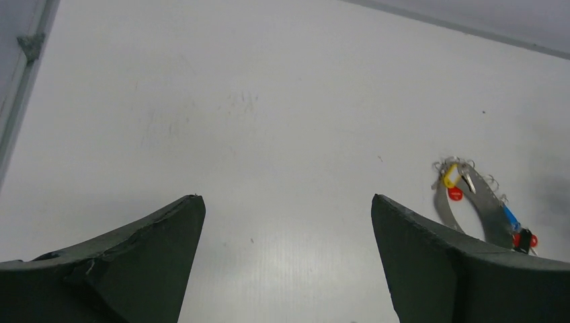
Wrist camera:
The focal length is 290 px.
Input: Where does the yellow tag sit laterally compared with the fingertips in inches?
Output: right 10.7
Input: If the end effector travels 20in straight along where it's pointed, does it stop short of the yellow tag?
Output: No
